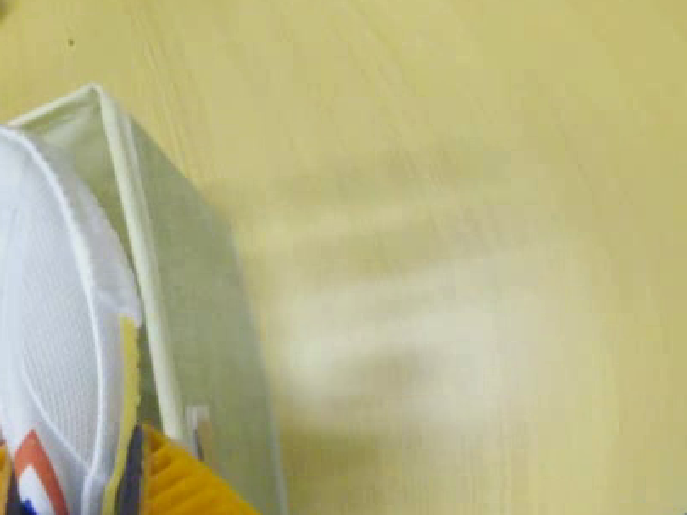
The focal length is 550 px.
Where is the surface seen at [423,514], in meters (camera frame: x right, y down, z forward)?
(0.066, 0.162, 0.284)

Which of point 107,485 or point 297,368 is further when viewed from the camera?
point 297,368

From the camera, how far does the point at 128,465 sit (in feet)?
0.38

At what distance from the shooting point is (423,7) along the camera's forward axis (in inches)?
14.11

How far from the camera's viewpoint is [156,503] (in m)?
0.10

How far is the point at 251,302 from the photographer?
1.044 feet

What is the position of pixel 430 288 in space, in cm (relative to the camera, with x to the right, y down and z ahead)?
(5.2, 2.0, 31.5)

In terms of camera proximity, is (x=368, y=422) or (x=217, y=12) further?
(x=217, y=12)

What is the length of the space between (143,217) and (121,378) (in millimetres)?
64

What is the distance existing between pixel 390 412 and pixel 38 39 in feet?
1.42

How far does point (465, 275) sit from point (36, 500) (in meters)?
0.26

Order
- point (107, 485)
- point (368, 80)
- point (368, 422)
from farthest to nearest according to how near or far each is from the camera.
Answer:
point (368, 80), point (368, 422), point (107, 485)

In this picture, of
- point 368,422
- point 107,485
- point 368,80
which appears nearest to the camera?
point 107,485

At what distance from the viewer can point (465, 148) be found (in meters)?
0.33

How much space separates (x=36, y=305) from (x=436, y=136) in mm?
274

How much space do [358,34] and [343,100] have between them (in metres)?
0.06

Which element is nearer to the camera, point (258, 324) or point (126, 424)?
point (126, 424)

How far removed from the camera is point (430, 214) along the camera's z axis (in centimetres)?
32.4

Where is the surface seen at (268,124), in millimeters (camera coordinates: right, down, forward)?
(-45, -98, 345)

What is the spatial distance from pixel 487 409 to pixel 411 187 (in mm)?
152

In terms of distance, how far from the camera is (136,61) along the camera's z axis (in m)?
0.37

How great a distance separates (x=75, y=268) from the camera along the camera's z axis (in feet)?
0.39

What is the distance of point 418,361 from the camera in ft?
1.00
